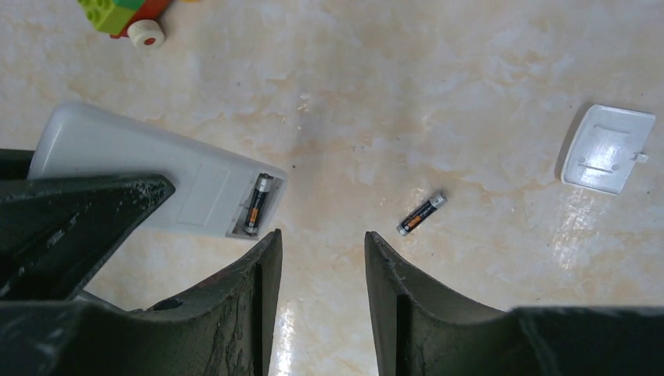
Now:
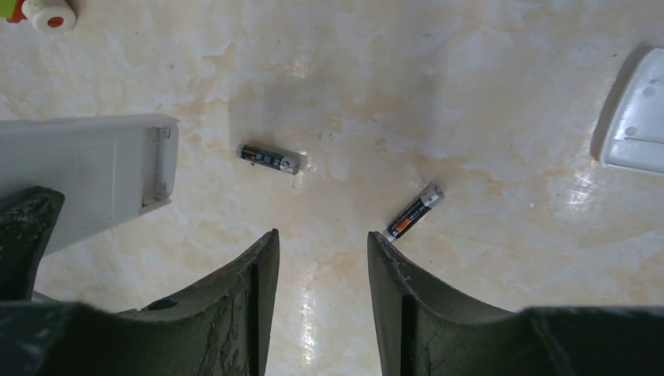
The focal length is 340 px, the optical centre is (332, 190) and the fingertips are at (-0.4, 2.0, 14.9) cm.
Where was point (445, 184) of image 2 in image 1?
[449, 191]
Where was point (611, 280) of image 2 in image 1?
[569, 273]
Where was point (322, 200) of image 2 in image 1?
[348, 200]
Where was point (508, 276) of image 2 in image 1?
[493, 269]
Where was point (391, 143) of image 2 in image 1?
[410, 157]
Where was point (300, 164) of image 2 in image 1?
[334, 169]
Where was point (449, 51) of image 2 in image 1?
[459, 93]
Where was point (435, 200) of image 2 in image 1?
[441, 202]
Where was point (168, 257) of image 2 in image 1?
[200, 245]
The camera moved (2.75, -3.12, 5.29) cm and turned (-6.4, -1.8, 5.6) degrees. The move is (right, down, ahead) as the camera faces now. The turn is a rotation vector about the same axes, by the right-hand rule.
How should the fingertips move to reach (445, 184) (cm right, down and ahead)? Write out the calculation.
In image 1: (449, 191)
Lens distortion: small
Corrected for the turn = (449, 191) rotated by (6.4, 1.8, -5.6) degrees = (460, 141)
Disparity in y = 141 - 184 = -43 px
Pixels from centre = 141 - 190 = -49 px
Depth = (focal length · move down - pixels from centre · move ahead) / disparity = (340 · (-3.12) - (-49) · 5.29) / (-43) = (-1060.8 - (-259.21)) / (-43) = -801.59 / (-43) = 18.6 cm
Right of the camera = (x - centre x) · depth / focal length = (445 - 332) · 18.6 / 340 = 6.2 cm
Down from the camera = (y - centre y) · depth / focal length = (184 - 190) · 18.6 / 340 = -0.3 cm
Offset = (right, down, depth) - fingertips = (6.2, -0.3, 18.6) - (-0.4, 2.0, 14.9) = (6.6, -2.3, 3.7) cm
Is that point where the fingertips would close? no
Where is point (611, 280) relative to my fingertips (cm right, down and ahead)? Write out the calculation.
In image 1: (569, 273)
Lens distortion: small
Corrected for the turn = (569, 273) rotated by (6.4, 1.8, -5.6) degrees = (586, 211)
Disparity in y = 211 - 280 = -69 px
Pixels from centre = 211 - 190 = 21 px
Depth = (focal length · move down - pixels from centre · move ahead) / disparity = (340 · (-3.12) - 21 · 5.29) / (-69) = (-1060.8 - 111.09) / (-69) = -1171.89 / (-69) = 17.0 cm
Right of the camera ≈ 14.2 cm
Down from the camera ≈ 4.6 cm
Offset = (right, down, depth) - fingertips = (14.2, 4.6, 17.0) - (-0.4, 2.0, 14.9) = (14.6, 2.6, 2.1) cm
Is that point where the fingertips would close? no
